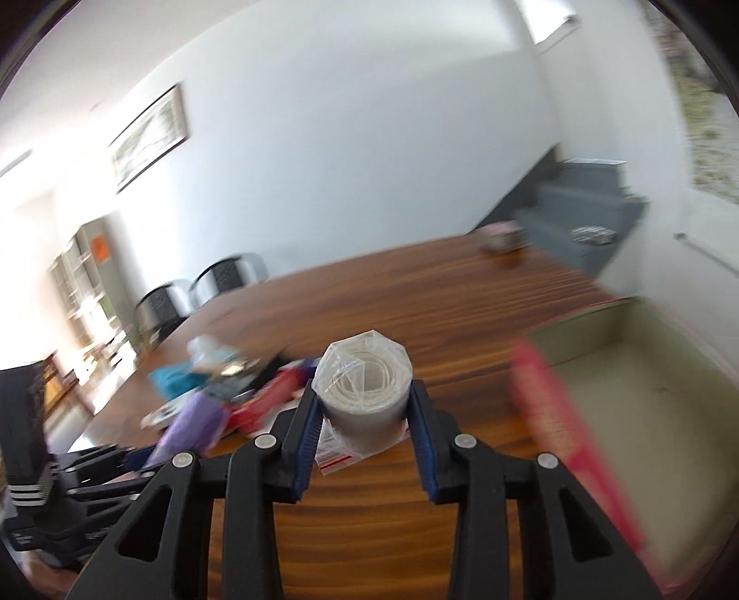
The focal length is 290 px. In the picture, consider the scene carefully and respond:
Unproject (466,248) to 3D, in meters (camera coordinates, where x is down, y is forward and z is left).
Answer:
(-0.165, 0.652, -0.250)

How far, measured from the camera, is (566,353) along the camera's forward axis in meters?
0.233

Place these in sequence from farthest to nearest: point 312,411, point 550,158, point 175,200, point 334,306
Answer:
point 175,200
point 550,158
point 334,306
point 312,411

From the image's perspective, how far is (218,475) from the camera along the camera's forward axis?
0.066 m

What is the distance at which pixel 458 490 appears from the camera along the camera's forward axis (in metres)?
0.067

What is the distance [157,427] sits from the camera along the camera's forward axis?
0.307 m

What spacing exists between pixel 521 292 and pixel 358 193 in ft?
5.358

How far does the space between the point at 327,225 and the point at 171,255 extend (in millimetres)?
1545

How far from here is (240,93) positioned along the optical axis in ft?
4.880

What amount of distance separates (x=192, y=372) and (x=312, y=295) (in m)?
0.320

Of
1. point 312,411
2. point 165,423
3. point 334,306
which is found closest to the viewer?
point 312,411

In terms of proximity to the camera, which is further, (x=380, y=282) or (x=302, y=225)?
(x=302, y=225)

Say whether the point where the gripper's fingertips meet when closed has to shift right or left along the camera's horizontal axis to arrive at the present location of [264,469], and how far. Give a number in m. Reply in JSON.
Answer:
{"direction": "left", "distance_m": 0.031}

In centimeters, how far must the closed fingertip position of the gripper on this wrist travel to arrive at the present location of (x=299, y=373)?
21.4

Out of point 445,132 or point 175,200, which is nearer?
point 445,132

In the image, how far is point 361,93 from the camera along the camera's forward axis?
146.0 cm

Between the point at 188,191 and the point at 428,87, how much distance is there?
2.006 meters

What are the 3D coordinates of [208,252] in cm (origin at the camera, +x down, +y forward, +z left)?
(-53.4, 210.7, 131.8)

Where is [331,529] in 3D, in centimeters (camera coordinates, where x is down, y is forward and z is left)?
(15.6, 16.3, 2.3)

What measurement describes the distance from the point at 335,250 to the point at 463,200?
970 mm

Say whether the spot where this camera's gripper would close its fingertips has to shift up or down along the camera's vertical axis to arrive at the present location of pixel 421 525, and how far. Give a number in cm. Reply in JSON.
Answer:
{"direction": "down", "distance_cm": 10.7}

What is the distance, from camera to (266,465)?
7.5cm

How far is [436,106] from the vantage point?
1.446 metres

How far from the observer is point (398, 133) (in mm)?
1575

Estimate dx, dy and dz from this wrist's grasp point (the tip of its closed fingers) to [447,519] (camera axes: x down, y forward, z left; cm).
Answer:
(10.3, 2.2, -5.6)

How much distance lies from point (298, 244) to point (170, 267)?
1365mm

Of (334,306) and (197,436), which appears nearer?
(197,436)
